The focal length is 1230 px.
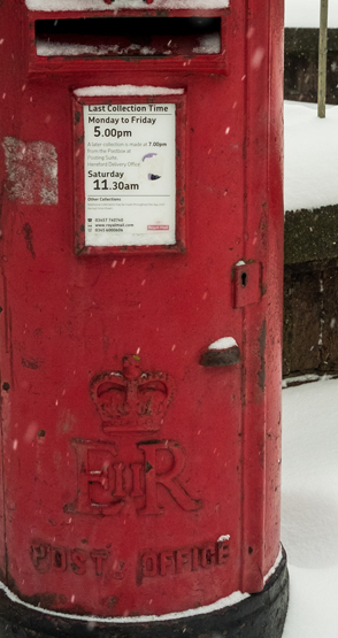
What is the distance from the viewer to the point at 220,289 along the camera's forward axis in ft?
8.27

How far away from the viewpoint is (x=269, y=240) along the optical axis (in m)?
2.60

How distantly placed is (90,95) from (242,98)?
0.32m

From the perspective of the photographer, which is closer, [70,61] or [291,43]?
[70,61]

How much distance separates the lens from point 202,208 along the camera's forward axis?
2.44m

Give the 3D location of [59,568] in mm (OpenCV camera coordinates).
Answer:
(-237, 538, 2679)

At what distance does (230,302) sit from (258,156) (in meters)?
0.31

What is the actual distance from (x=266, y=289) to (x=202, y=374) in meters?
0.23

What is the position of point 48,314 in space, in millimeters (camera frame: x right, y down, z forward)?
(-244, -9, 2500)

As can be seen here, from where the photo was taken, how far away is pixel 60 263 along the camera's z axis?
8.05 ft

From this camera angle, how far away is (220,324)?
254 cm

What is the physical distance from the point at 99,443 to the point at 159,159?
1.97ft

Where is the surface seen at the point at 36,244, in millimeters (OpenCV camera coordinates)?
(-266, -150, 2458)

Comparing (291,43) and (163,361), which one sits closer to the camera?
(163,361)

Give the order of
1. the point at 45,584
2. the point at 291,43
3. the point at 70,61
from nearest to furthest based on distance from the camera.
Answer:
the point at 70,61
the point at 45,584
the point at 291,43

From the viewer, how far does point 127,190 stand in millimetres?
2384

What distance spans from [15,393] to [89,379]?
19 centimetres

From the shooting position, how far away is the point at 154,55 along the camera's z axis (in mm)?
2278

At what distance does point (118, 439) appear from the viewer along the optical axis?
2535mm

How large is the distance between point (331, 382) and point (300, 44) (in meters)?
5.29

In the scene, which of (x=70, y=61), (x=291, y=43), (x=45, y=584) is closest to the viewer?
(x=70, y=61)

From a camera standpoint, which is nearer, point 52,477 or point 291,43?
point 52,477

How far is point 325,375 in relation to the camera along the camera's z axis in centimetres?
416
